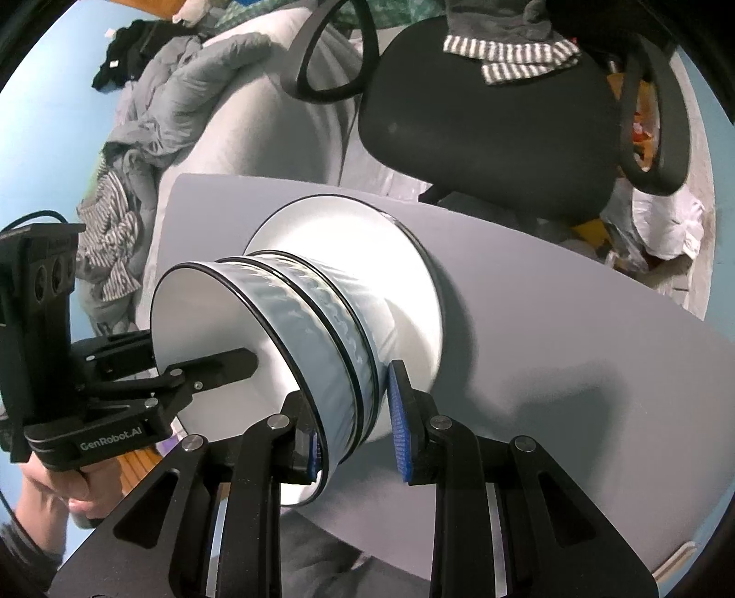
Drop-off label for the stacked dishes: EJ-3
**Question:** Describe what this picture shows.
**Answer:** Black gripper jaws reach toward a stack of white dishes with dark rims above a grey table, with a second gripper at the left and a black chair and a messy bed in the background.

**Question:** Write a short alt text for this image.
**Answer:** Two black grippers handle dark-rimmed white dishes at a grey table in a cluttered room.

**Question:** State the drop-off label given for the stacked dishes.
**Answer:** The drop-off label for the stacked dishes is EJ-3.

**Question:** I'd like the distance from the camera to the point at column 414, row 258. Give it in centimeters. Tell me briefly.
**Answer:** Depth: 14.4 cm.

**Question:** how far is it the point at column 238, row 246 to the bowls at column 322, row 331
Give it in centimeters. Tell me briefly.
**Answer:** Roughly 23.2 cm.

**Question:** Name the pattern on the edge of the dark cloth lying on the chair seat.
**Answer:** Black and white stripes

